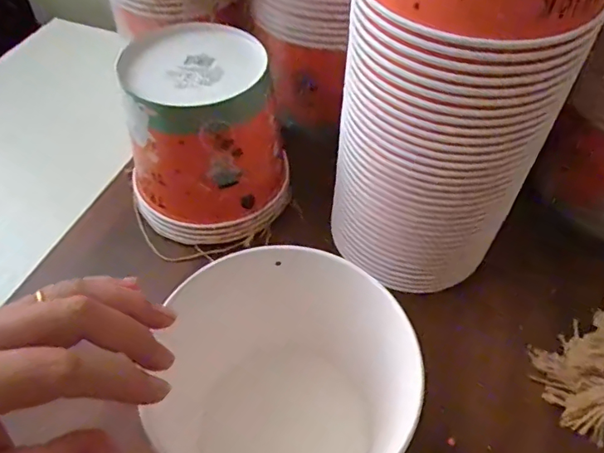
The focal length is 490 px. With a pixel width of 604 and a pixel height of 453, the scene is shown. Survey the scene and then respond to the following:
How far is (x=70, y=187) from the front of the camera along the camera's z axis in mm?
774

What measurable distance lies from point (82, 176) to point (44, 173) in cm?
5.8

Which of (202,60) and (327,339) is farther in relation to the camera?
(202,60)

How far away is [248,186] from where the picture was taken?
478 millimetres

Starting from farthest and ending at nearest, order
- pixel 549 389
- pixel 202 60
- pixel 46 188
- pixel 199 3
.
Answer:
pixel 46 188 → pixel 199 3 → pixel 202 60 → pixel 549 389

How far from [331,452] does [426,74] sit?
0.929 ft

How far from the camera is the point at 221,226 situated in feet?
1.60

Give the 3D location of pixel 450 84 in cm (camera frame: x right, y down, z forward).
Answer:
(9.7, -9.3, 32.0)

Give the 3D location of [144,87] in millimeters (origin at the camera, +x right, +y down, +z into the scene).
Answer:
(-135, -120, 429)

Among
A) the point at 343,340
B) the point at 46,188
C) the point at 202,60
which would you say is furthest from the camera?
the point at 46,188

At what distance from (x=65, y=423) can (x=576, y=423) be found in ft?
1.23

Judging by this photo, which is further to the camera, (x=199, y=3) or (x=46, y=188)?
(x=46, y=188)

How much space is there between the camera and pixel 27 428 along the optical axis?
20.2 centimetres

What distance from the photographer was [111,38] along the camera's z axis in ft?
2.18

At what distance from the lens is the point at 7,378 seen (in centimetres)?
19.1

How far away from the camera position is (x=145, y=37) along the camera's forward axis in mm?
448

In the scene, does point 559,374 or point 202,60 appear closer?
point 559,374

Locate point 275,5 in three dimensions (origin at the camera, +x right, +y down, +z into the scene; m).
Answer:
(-0.028, -0.229, 0.513)

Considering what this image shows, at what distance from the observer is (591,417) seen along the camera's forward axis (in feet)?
1.28

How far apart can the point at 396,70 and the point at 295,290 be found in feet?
0.55

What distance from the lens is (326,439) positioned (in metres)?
0.38

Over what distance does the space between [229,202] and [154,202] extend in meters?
0.08

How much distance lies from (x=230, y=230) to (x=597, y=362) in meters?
0.35
